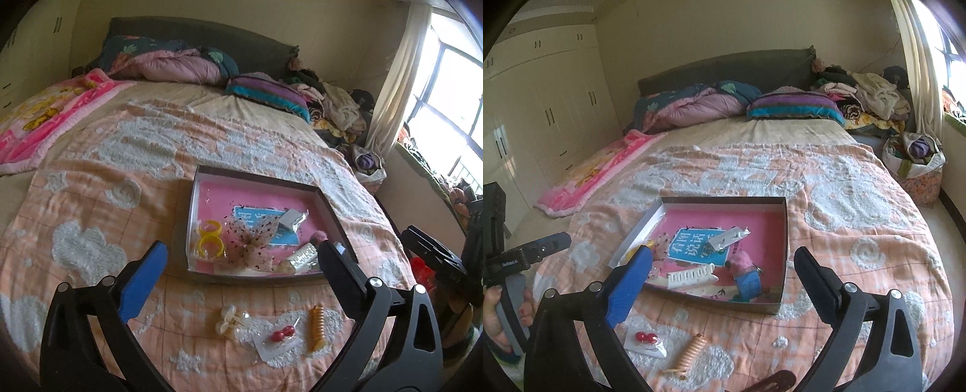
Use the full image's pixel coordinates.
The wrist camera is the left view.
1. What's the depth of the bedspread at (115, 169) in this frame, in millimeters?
305 millimeters
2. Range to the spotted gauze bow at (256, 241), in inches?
10.1 inches
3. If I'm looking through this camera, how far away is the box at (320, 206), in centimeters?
42.6 centimeters
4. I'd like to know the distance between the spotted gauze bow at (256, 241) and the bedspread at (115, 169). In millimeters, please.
299 millimeters
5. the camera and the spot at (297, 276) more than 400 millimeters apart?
No
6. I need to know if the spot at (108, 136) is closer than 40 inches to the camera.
Yes
